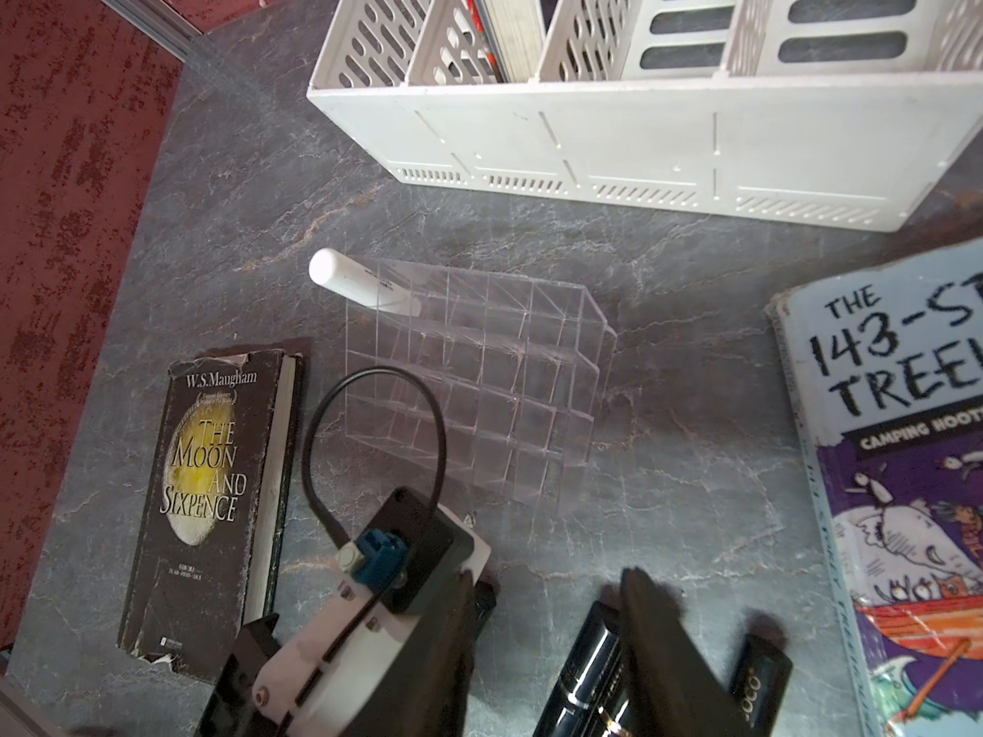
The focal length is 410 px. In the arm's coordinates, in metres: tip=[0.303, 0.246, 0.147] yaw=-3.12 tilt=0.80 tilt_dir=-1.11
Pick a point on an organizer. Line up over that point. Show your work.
Organizer: pixel (532, 407)
Spot straight below the gripper: (647, 527)
Offset right in the image ≈ -0.065 m
Offset up in the image ≈ 0.060 m
Image right, in the arm's axes = (cos(yaw), sin(yaw)) = (cos(-3.12), sin(-3.12)) = (-1.000, -0.022)
Image up, in the arm's axes = (-sin(yaw), cos(yaw)) = (0.022, -1.000)
Move = offset right × image right + offset up × image up = -0.065 × (-1.000, -0.022) + 0.060 × (0.022, -1.000) = (0.066, -0.059) m
Target = tip + move = (0.303, 0.246) + (0.066, -0.059) = (0.369, 0.187) m
Length of the move = √(0.066² + (-0.059)²) = 0.089 m
Lined up before the move (within 0.02 m)? 0.089 ≥ 0.02, so no
